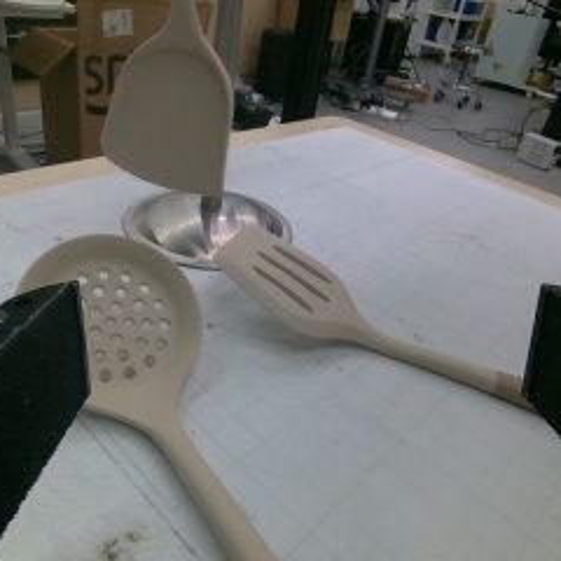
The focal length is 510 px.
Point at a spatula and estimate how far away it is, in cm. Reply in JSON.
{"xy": [169, 113], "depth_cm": 35.3}
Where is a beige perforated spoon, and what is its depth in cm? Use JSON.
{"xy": [143, 321], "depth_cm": 29.9}
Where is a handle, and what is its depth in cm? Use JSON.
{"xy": [227, 515], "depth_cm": 21.1}
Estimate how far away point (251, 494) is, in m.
0.24
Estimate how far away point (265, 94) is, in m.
3.32
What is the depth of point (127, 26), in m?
1.65
